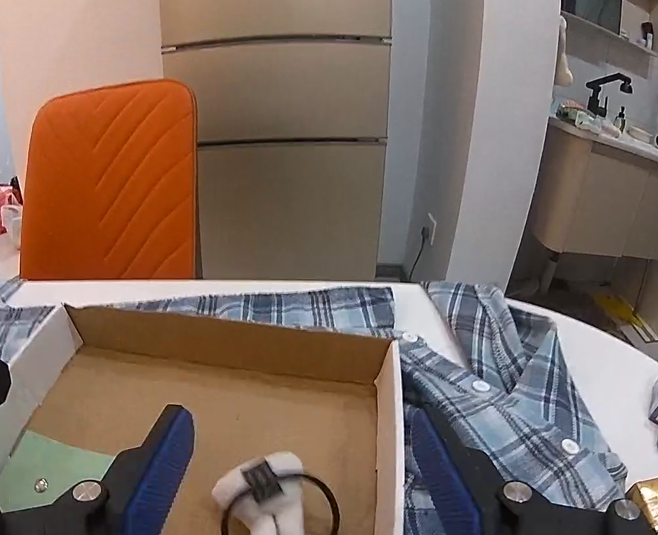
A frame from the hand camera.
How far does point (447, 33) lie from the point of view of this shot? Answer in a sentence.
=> Seen from the camera, point (447, 33) lies at a depth of 105.9 cm.
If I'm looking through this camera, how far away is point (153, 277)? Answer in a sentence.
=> The range from the camera to point (153, 277) is 52.4 cm.
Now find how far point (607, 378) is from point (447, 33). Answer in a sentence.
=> The distance separating point (447, 33) and point (607, 378) is roughly 114.3 cm.
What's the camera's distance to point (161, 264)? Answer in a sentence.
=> The range from the camera to point (161, 264) is 51.0 cm.
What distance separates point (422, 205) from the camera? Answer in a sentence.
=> Along the camera's viewing axis, point (422, 205) is 141.9 cm out.
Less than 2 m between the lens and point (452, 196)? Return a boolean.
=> True
